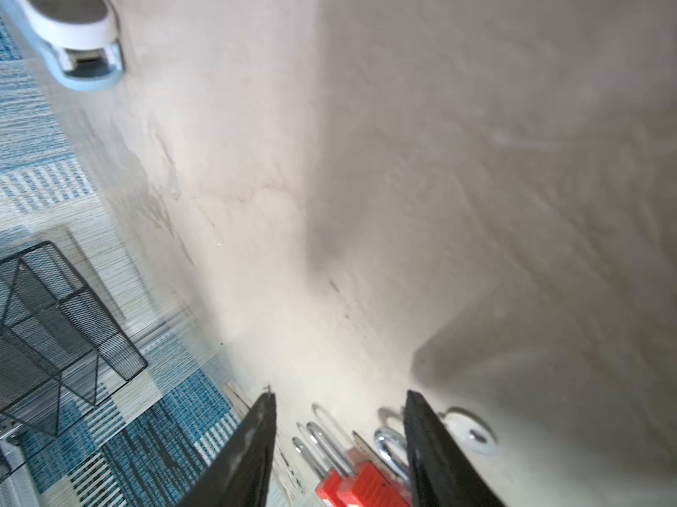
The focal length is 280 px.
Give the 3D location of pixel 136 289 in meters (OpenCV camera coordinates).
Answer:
(-0.486, 0.081, 0.694)

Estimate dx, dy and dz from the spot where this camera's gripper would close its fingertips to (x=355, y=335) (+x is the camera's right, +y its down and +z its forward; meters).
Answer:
(0.007, -0.018, 0.023)

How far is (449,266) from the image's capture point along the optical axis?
7.0 cm

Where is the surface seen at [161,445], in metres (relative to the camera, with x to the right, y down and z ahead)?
(-0.414, 0.422, 0.679)

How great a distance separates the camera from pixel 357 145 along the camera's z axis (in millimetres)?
72

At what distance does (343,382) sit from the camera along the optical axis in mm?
150

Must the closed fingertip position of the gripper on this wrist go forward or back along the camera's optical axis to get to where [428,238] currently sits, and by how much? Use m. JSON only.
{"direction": "back", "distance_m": 0.024}

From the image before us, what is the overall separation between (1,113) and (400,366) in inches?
22.70

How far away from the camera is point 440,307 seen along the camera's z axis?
79 millimetres

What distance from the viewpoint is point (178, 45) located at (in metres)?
0.10

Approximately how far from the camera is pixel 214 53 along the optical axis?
0.303 ft

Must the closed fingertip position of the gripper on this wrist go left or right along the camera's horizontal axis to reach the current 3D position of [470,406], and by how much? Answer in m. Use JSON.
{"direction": "right", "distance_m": 0.042}

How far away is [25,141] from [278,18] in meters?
0.56

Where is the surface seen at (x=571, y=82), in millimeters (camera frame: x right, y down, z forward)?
(34, -23, 41)

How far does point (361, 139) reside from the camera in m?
0.07

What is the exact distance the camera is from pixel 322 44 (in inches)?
2.55

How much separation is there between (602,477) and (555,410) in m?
0.02

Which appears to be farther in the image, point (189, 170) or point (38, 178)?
point (38, 178)

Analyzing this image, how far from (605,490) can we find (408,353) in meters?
0.06

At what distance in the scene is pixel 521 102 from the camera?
0.150 ft

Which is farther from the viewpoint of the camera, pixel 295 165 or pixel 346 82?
pixel 295 165

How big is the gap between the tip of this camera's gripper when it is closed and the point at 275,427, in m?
0.02

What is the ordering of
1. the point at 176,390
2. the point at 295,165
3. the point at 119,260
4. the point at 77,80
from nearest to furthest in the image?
the point at 295,165
the point at 77,80
the point at 119,260
the point at 176,390

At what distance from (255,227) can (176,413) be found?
79.4 cm

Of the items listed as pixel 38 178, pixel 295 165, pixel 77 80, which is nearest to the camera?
pixel 295 165

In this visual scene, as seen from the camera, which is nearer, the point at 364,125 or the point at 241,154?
the point at 364,125

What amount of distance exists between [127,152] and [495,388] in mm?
269
